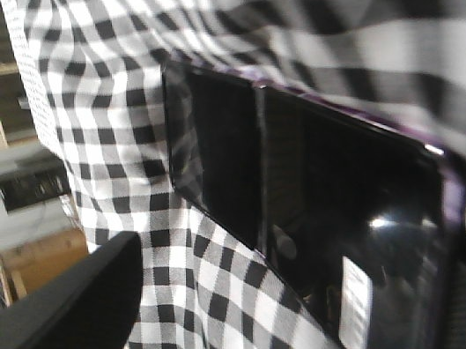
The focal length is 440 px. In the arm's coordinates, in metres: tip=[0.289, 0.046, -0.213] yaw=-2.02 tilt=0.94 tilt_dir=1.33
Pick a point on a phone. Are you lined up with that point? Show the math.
Phone: at (352, 211)
Spot straight below the gripper: (334, 235)
Error right in the image ≈ 0.004 m
Error up in the image ≈ 0.012 m
Image right, in the arm's axes = (cos(yaw), sin(yaw)) = (cos(-2.02), sin(-2.02)) = (-0.434, -0.901)
Image up, in the arm's axes = (-sin(yaw), cos(yaw)) = (0.901, -0.434)
Move = error right × image right + error up × image up = 0.004 × (-0.434, -0.901) + 0.012 × (0.901, -0.434) = (0.009, -0.009) m
Goal = tip + move = (0.289, 0.046) + (0.009, -0.009) = (0.298, 0.037) m
Length of the move = √(0.009² + (-0.009)²) = 0.013 m
Lined up (within 0.02 m)? 0.013 < 0.02, so yes
